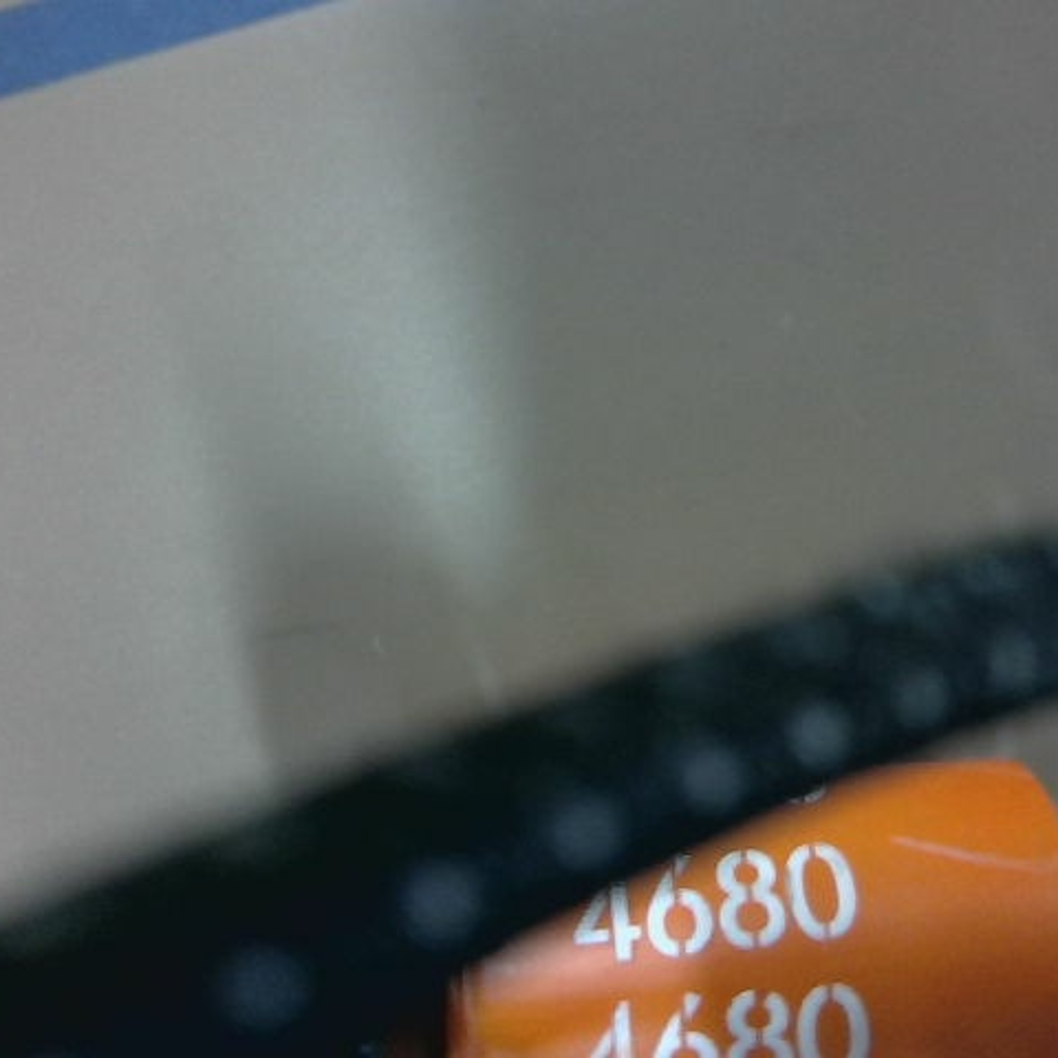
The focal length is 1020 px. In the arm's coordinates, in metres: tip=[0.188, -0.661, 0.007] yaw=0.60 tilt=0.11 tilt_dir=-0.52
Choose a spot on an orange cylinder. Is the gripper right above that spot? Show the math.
Orange cylinder: at (902, 915)
Going straight down, the gripper lands at: (764, 899)
Offset right in the picture ≈ 0.015 m
Offset up in the picture ≈ 0.014 m
Picture right, in the arm's axes = (cos(yaw), sin(yaw)) = (cos(0.60), sin(0.60)) = (0.825, 0.565)
Picture up, in the arm's axes = (-sin(yaw), cos(yaw)) = (-0.565, 0.825)
Move = offset right * picture right + offset up * picture up = 0.015 * (0.825, 0.565) + 0.014 * (-0.565, 0.825) = (0.004, 0.020) m
Goal = tip + move = (0.188, -0.661) + (0.004, 0.020) = (0.192, -0.641) m
Distance to move = sqrt(0.004^2 + 0.020^2) = 0.02040 m
Lined up (within 0.02 m)? 0.02040 >= 0.02, so no
